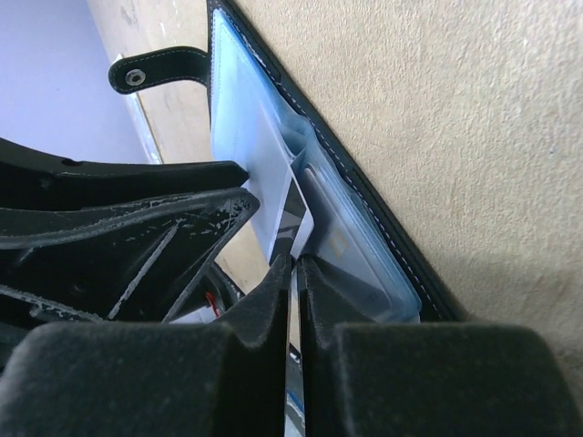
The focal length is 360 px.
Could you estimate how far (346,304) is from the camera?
91 mm

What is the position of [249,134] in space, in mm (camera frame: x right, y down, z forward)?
(-22, -40, 160)

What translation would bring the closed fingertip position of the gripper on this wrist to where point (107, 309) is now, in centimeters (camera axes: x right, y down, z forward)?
(-8.0, 2.1, 0.1)

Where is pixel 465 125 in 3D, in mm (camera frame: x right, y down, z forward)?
(35, -21, 74)

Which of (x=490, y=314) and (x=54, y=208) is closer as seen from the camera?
(x=490, y=314)

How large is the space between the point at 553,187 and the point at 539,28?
0.088 feet

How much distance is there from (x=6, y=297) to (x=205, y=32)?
146mm

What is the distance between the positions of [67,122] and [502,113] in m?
0.694

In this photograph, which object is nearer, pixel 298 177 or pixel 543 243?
pixel 543 243

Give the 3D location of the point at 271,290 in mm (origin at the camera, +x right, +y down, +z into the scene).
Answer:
(-8, 19, 101)

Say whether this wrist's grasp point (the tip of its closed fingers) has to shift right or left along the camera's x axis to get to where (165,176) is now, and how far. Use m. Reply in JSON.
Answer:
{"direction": "left", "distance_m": 0.062}

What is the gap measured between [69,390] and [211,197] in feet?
0.412

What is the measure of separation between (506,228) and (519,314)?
0.83 inches

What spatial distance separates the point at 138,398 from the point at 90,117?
0.701 meters

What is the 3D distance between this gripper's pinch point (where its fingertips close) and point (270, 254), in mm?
34

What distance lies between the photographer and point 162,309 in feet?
0.539

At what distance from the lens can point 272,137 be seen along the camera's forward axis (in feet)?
0.446

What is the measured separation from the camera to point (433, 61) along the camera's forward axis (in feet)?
0.247

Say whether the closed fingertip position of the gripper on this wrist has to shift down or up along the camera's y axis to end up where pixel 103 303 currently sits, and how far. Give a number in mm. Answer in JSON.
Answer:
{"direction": "down", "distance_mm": 18}

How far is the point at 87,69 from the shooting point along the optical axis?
589 mm

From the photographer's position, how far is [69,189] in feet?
0.525

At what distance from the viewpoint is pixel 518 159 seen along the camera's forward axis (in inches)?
2.66

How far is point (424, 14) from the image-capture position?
7.3 centimetres

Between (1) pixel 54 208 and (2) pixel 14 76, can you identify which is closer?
(1) pixel 54 208

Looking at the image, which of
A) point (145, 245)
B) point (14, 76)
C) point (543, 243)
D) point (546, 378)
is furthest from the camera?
point (14, 76)

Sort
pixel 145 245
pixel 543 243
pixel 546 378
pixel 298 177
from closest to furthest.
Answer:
1. pixel 546 378
2. pixel 543 243
3. pixel 298 177
4. pixel 145 245

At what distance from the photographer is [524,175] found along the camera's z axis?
68mm
